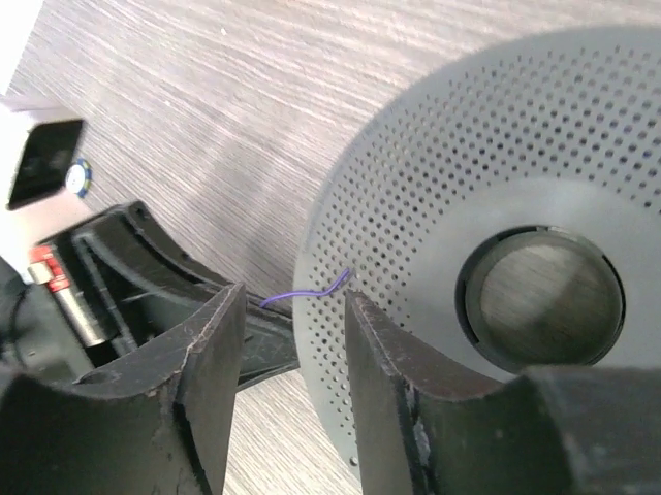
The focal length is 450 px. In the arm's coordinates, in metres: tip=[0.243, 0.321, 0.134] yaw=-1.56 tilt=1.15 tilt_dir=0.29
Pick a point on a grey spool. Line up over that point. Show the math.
Grey spool: pixel (562, 134)
Spot straight below the gripper: (355, 307)
Offset right in the picture: about 0.083 m
Offset up in the picture: about 0.058 m
Picture right, in the arm's axes = (cos(yaw), sin(yaw)) = (cos(-1.56), sin(-1.56)) = (0.011, -1.000)
Picture up, in the arm's axes = (-sin(yaw), cos(yaw)) = (1.000, 0.011)
Move = offset right * picture right + offset up * picture up = 0.083 * (0.011, -1.000) + 0.058 * (1.000, 0.011) = (0.059, -0.082) m
New position = tip + move = (0.243, 0.321) + (0.059, -0.082) = (0.302, 0.239) m
Distance to move = sqrt(0.059^2 + (-0.082)^2) = 0.101 m
Lined up to begin with (within 0.02 m)? 0.101 >= 0.02, so no
